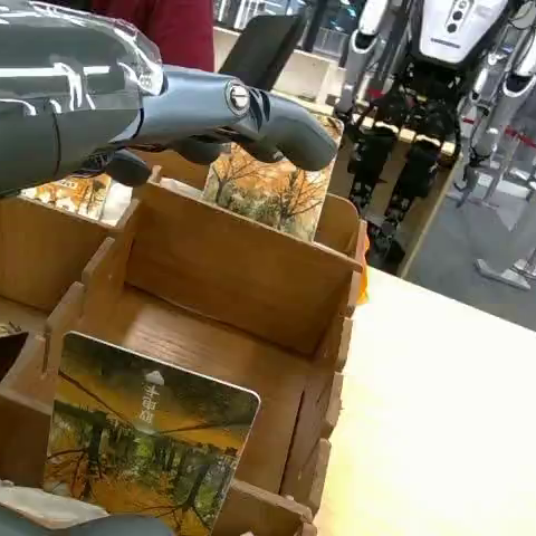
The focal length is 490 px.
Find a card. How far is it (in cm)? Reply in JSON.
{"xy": [153, 421], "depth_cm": 12.3}
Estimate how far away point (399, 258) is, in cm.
225.6
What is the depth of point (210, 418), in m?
0.120
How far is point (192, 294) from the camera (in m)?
0.226
